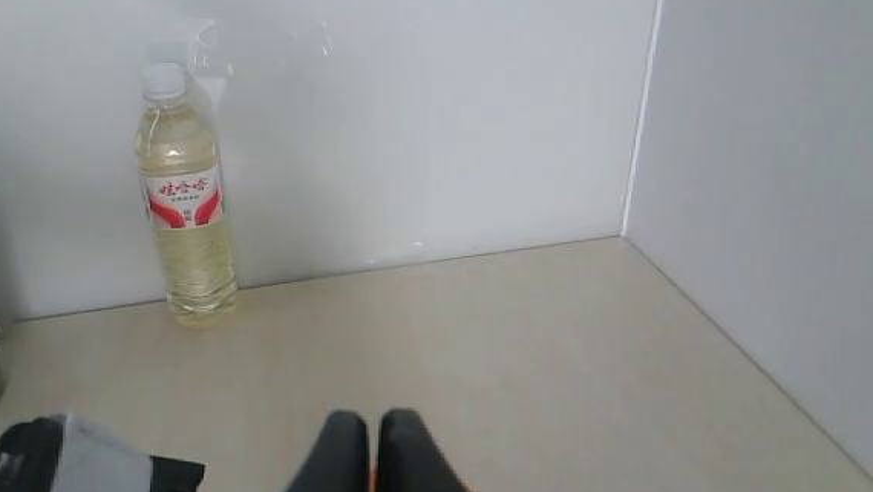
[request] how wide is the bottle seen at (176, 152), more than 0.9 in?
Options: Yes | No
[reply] Yes
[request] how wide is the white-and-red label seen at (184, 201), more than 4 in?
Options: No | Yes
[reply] No
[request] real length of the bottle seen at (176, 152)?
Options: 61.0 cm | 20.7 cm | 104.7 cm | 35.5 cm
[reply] 20.7 cm
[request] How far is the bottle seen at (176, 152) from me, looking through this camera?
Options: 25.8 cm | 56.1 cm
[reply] 56.1 cm
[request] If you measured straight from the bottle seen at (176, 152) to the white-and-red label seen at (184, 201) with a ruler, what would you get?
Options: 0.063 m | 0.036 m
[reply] 0.036 m
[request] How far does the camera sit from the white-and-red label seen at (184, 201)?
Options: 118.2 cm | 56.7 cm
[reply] 56.7 cm
